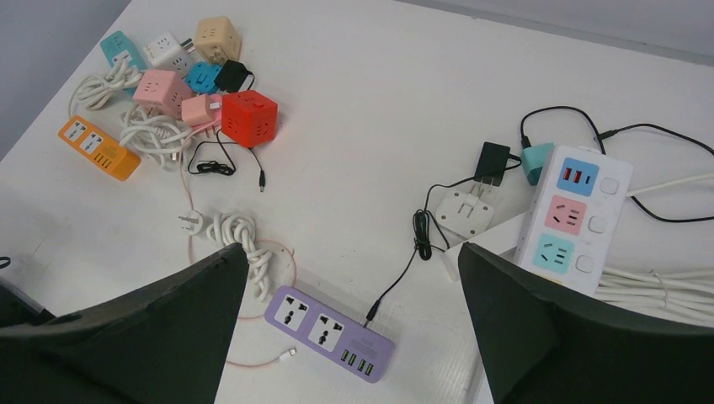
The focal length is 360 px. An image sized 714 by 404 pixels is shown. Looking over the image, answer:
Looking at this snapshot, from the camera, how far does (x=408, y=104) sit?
0.544 metres

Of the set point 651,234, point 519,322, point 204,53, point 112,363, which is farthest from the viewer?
point 204,53

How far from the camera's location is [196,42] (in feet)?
1.949

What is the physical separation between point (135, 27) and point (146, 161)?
0.324m

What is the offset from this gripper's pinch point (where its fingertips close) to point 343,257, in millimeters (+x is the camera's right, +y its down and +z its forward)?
(-18, 50, 330)

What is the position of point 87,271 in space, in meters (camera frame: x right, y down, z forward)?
(-0.405, 0.099, 0.540)

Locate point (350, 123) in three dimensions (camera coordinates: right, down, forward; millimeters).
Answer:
(-10, -124, 550)

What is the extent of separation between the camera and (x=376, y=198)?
19.70 inches

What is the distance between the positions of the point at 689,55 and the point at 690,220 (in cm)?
25.2

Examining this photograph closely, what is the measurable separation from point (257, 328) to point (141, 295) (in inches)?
16.06

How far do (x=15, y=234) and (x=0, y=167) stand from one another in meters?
0.154

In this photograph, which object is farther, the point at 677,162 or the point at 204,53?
the point at 204,53

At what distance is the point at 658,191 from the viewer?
0.438 meters

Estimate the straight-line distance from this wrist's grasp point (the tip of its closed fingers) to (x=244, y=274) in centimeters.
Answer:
4.5

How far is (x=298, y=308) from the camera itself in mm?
435

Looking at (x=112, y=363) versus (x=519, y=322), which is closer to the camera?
(x=112, y=363)

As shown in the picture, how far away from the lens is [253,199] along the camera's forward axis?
21.00 inches

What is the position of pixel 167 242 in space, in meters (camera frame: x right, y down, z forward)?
(-0.281, 0.055, 0.533)

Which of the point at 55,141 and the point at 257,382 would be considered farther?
the point at 55,141

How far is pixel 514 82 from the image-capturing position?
52.7cm

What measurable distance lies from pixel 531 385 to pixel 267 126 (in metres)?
0.503

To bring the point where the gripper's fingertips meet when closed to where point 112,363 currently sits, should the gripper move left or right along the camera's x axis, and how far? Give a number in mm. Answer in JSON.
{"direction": "left", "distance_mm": 44}

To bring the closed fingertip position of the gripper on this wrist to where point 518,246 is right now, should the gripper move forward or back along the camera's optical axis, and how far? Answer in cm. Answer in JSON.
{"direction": "forward", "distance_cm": 23.8}

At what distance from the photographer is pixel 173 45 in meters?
0.600

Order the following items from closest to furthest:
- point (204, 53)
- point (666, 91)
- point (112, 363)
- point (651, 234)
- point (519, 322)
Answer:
point (112, 363)
point (519, 322)
point (651, 234)
point (666, 91)
point (204, 53)

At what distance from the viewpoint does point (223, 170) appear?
552 millimetres

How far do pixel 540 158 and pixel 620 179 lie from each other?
10.3 centimetres
